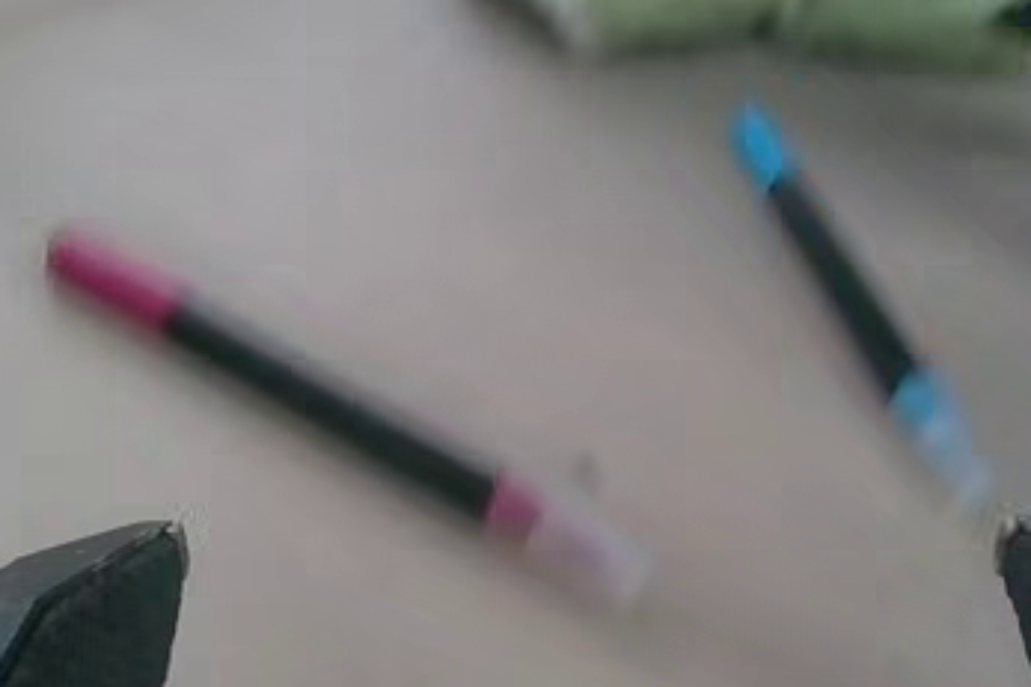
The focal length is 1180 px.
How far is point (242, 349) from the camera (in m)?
0.233
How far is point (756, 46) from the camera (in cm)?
35.5
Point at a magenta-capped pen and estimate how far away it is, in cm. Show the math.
Pixel: (551, 524)
Edge pixels: (59, 235), (645, 581)
Size in the image = sqrt((645 - 59)^2 + (581 - 235)^2) = 681 px
Actual size: about 13.7 cm
Depth = focal length * actual size / size in the image = 1180 * 13.7 / 681 = 23.7 cm
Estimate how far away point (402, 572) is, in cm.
20.8
